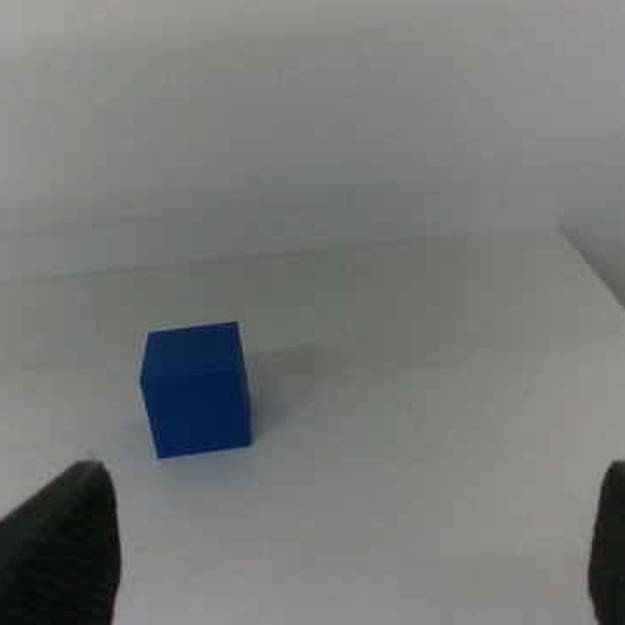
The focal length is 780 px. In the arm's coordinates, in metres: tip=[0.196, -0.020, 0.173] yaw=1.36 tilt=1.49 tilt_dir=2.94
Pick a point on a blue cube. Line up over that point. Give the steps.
Blue cube: at (193, 370)
Where the gripper would land: below the picture
Offset right in the picture ≈ -0.076 m
Offset up in the picture ≈ 0.252 m
Picture right, in the arm's axes = (cos(yaw), sin(yaw)) = (cos(1.36), sin(1.36)) = (0.209, 0.978)
Picture up, in the arm's axes = (-sin(yaw), cos(yaw)) = (-0.978, 0.209)
Move = offset right × picture right + offset up × picture up = -0.076 × (0.209, 0.978) + 0.252 × (-0.978, 0.209) = (-0.262, -0.022) m
Target = tip + move = (0.196, -0.020) + (-0.262, -0.022) = (-0.066, -0.042) m
Distance to move = √((-0.262)² + (-0.022)²) = 0.263 m
Lined up to begin with (within 0.02 m)? 0.263 ≥ 0.02, so no
